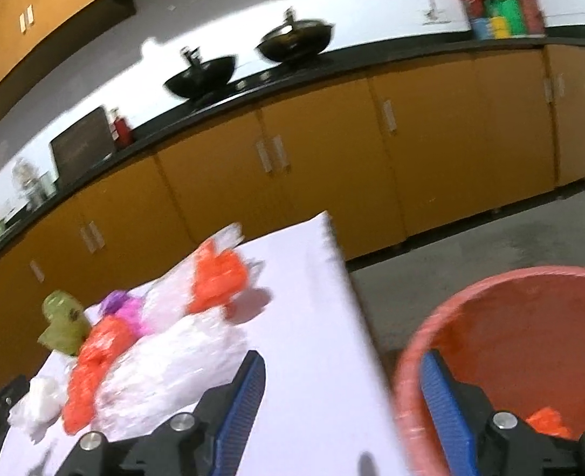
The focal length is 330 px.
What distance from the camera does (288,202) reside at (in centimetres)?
115.1

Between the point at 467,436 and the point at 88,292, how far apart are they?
1512mm

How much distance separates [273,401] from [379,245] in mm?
1058

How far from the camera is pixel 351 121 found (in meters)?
1.048

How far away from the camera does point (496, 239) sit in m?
1.123

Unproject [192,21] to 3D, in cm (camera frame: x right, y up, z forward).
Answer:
(-53.2, 107.4, 133.2)

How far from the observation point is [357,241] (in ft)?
4.024

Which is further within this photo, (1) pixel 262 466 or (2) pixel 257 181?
(2) pixel 257 181

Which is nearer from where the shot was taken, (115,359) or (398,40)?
(115,359)

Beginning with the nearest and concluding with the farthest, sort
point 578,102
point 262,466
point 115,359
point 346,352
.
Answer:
point 262,466, point 346,352, point 115,359, point 578,102

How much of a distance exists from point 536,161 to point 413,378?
1.366 metres

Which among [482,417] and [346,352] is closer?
[482,417]

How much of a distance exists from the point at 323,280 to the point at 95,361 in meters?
0.280

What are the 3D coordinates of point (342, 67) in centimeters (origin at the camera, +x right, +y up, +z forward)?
(14.0, 55.5, 96.5)

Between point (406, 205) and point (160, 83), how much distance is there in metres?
1.305

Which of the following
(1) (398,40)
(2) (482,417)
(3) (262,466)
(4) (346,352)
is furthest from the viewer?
(1) (398,40)

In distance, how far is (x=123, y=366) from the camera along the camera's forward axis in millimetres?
285

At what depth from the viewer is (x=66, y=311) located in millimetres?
325

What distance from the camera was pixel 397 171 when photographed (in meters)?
1.124

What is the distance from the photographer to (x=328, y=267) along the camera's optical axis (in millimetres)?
373

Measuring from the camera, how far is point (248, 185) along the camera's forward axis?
1.120 meters

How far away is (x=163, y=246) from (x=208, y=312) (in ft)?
3.167

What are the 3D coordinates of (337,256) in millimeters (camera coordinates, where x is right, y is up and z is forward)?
(55, -22, 402)
